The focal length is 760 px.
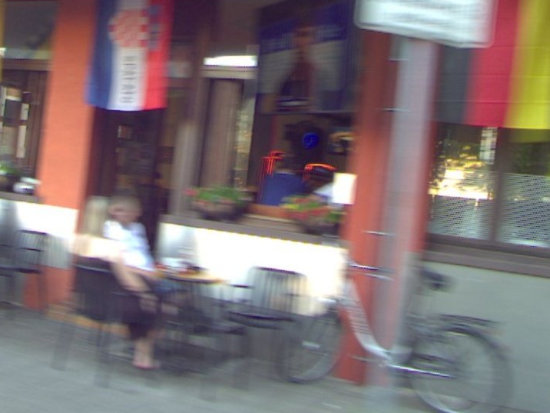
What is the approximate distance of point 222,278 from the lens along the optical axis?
275 inches

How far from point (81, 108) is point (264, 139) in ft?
27.2

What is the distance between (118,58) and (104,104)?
0.46 meters

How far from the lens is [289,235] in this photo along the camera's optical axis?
22.3 feet

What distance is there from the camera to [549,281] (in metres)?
6.20

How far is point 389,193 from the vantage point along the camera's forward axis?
6.33 m

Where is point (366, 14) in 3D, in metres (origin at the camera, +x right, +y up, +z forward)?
(0.37, 0.78, 3.29)

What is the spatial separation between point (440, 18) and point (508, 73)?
252cm

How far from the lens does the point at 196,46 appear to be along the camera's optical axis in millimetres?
7345

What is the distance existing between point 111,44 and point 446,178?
329 cm

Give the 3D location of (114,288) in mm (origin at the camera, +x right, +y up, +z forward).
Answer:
(-1153, -571, 5342)

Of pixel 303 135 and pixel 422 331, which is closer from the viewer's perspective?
pixel 422 331

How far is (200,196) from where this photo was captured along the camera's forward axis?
707 cm

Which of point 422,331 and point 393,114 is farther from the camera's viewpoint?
point 393,114

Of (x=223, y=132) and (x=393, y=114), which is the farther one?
(x=223, y=132)

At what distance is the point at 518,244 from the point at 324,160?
8.12 meters

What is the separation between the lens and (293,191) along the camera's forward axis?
7683 millimetres

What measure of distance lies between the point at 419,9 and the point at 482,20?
0.33 meters

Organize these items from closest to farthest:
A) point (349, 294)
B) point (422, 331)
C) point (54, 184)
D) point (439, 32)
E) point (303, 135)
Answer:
point (439, 32), point (422, 331), point (349, 294), point (54, 184), point (303, 135)

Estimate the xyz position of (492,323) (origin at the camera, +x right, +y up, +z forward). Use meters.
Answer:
(1.44, -0.77, 5.55)

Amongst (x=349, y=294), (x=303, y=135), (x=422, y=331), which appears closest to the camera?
(x=422, y=331)

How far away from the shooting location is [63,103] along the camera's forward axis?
7.64 meters

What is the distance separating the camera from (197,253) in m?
7.23
